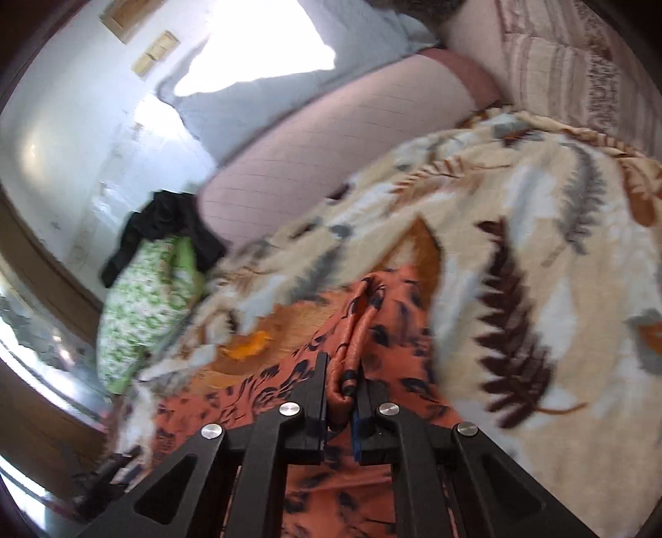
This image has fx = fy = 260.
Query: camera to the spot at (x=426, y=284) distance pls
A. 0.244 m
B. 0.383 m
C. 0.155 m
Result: A.
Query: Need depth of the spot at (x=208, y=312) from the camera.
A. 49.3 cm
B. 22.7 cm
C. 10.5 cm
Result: A.
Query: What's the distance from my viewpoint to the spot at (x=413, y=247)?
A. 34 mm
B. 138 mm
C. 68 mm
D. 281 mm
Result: D.
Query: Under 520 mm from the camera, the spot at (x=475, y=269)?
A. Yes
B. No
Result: A.
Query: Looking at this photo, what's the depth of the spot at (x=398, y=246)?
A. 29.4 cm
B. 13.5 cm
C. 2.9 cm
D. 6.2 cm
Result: A.
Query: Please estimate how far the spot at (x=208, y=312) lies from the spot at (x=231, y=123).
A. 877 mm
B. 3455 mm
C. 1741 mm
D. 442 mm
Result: D.
